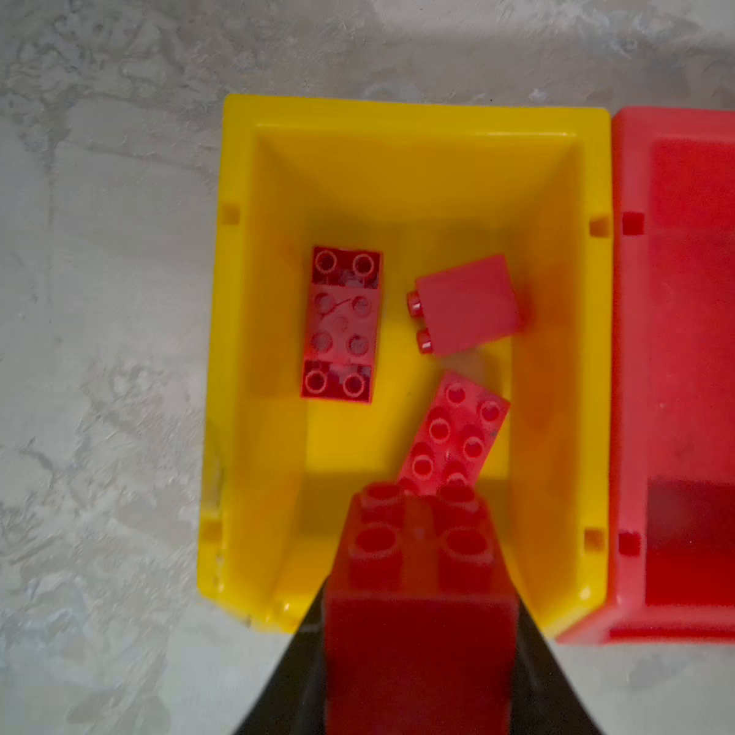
<question>In a straight line, how far is the red brick located at (421,591) from the fingertips, in cm?</question>
<answer>3.2</answer>
